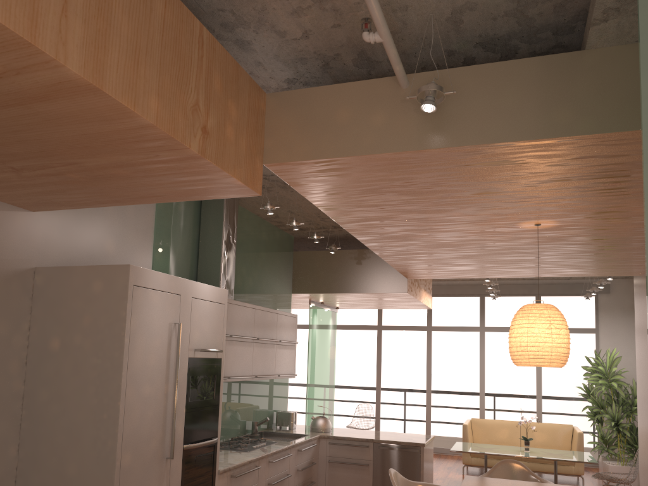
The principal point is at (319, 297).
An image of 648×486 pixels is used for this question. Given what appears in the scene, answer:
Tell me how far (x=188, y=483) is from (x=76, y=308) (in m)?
1.43

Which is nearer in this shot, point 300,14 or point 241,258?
point 300,14

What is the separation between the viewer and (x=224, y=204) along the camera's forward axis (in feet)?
17.1

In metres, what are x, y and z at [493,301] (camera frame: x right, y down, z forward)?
(3.38, 0.08, 10.86)

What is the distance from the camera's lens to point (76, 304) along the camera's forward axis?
133 inches

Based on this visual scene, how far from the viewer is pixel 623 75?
2.46 m

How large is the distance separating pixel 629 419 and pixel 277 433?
618 centimetres

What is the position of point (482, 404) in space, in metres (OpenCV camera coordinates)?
(3.11, 2.05, 10.71)

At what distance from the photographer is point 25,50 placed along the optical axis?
1.61m

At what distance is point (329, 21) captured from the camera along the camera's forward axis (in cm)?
272

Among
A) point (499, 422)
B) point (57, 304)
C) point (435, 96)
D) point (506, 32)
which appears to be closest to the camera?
point (435, 96)

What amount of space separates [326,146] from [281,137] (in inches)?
10.5

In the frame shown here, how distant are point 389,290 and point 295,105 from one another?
430 centimetres

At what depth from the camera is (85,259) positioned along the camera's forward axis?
393cm

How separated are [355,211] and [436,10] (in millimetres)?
1503

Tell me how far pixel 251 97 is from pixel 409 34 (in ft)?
2.80

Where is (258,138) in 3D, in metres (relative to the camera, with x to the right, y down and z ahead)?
(-0.32, -0.84, 2.95)

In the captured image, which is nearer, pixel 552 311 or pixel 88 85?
pixel 88 85

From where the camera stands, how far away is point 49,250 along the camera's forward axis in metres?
3.62

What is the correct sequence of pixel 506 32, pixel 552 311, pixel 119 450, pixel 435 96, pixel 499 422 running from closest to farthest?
pixel 435 96
pixel 506 32
pixel 119 450
pixel 552 311
pixel 499 422

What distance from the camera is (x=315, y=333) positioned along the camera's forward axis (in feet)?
27.8

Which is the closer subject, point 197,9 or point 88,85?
point 88,85

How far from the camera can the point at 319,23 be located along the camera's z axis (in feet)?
8.97
